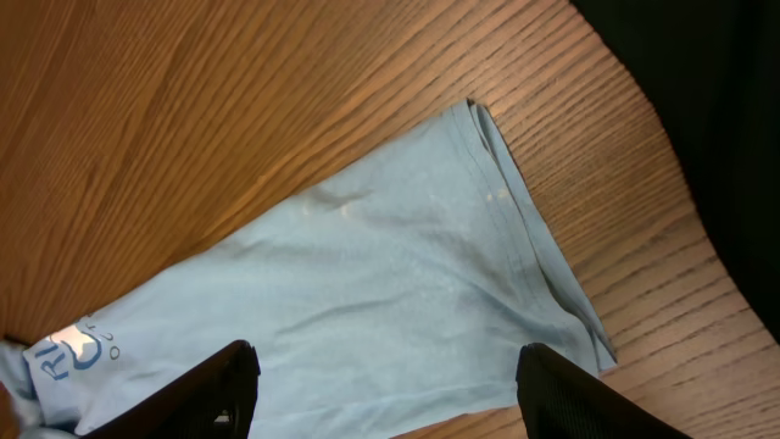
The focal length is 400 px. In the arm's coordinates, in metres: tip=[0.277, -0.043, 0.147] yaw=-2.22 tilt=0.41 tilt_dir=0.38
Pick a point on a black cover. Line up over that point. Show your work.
Black cover: at (695, 46)
Spot straight below the gripper: (477, 225)
Error right in the image ≈ 0.094 m
Error up in the image ≈ 0.093 m
Image right, in the arm's axes = (cos(yaw), sin(yaw)) = (cos(-2.22), sin(-2.22)) = (-0.605, -0.797)
Image up, in the arm's axes = (-sin(yaw), cos(yaw)) = (0.797, -0.605)
Move = error right × image right + error up × image up = 0.094 × (-0.605, -0.797) + 0.093 × (0.797, -0.605) = (0.017, -0.131) m
Target = tip + move = (0.277, -0.043) + (0.017, -0.131) = (0.294, -0.174) m
Length of the move = √(0.017² + (-0.131)²) = 0.132 m
Lined up before moving (within 0.02 m)? 0.132 ≥ 0.02, so no
